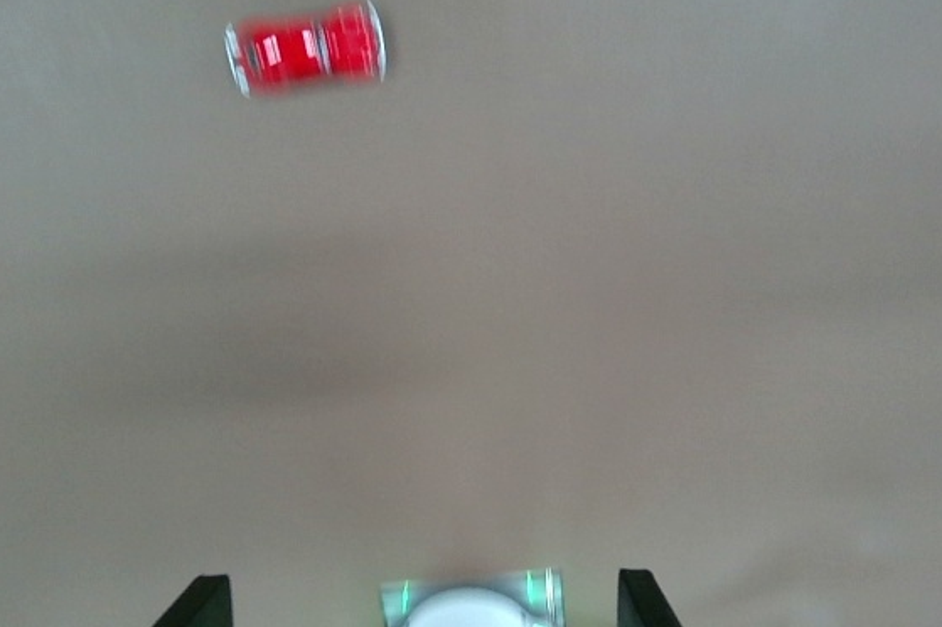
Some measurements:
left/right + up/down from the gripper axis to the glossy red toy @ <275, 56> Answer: Left by 13.7 cm, up by 24.4 cm.
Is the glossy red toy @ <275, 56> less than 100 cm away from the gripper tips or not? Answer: Yes.
